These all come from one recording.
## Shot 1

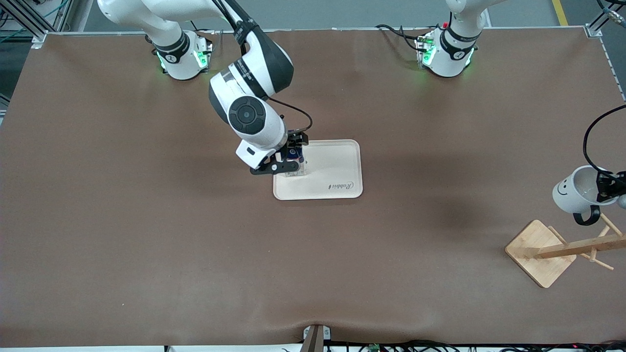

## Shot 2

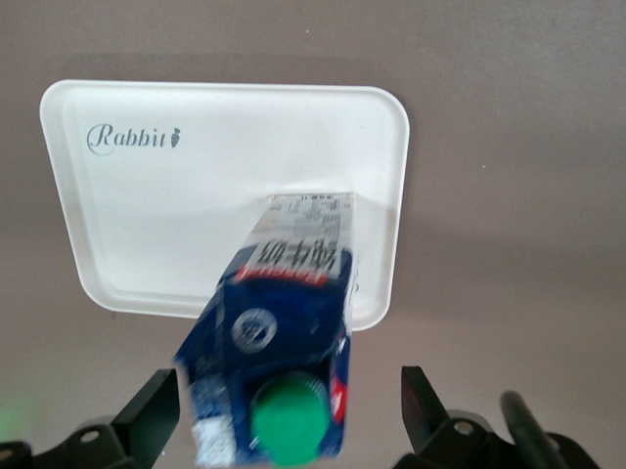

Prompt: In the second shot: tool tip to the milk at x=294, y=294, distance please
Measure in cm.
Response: 3.4 cm

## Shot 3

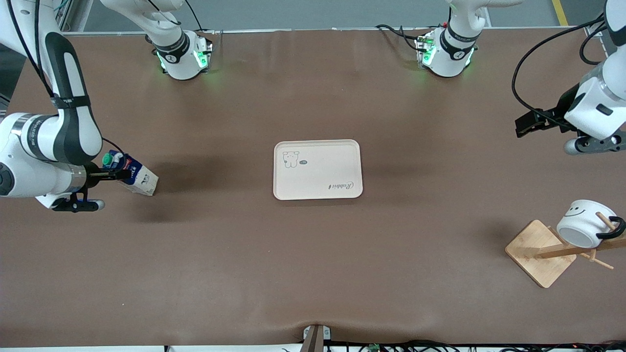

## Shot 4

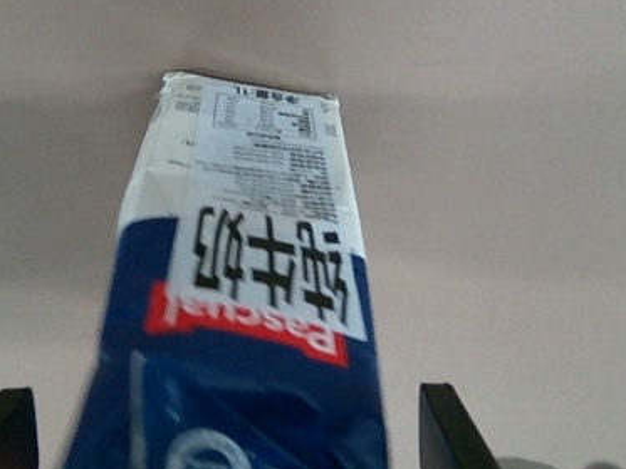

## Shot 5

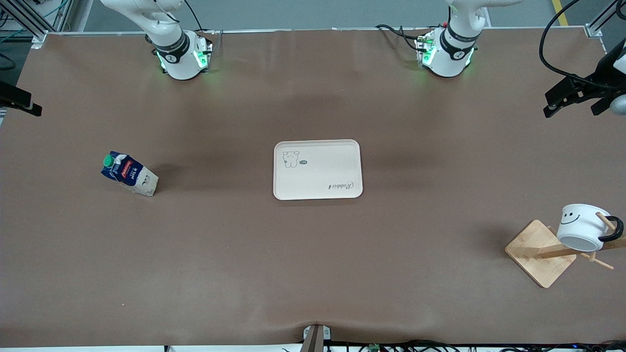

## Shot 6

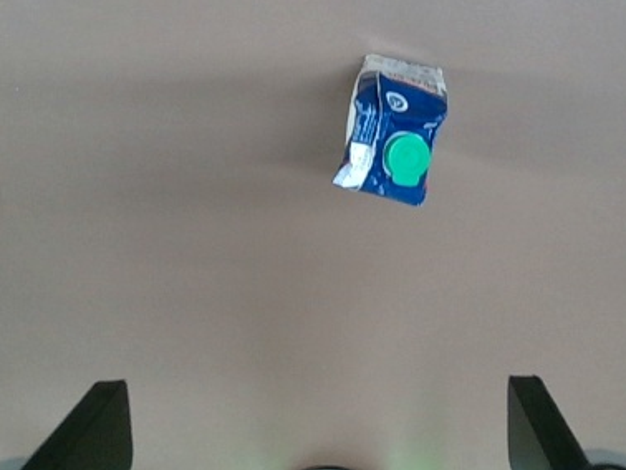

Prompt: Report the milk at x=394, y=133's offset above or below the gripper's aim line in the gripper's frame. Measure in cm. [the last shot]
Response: up: 4.2 cm

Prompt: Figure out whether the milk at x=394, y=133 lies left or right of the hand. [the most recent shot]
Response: right

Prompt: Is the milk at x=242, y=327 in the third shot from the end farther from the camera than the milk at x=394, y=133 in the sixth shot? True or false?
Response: false

